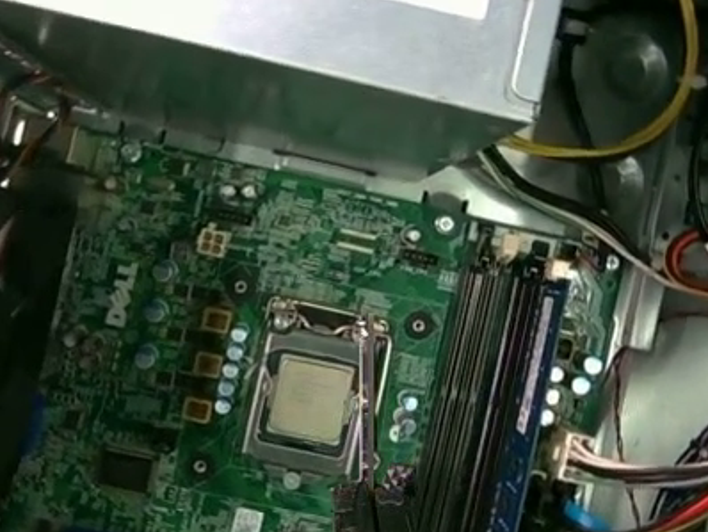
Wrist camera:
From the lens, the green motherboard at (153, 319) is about 27.9 cm away.
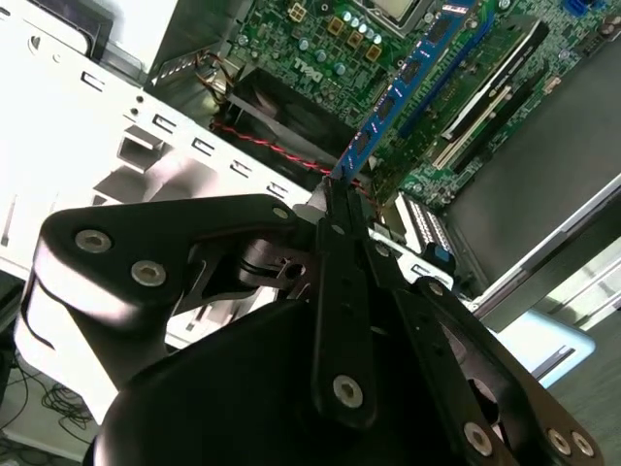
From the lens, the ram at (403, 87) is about 15.8 cm away.
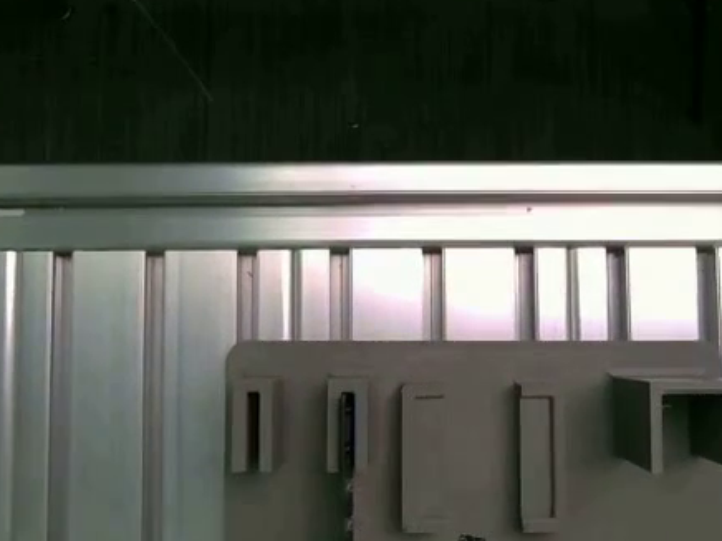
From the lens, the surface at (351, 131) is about 112.7 cm away.
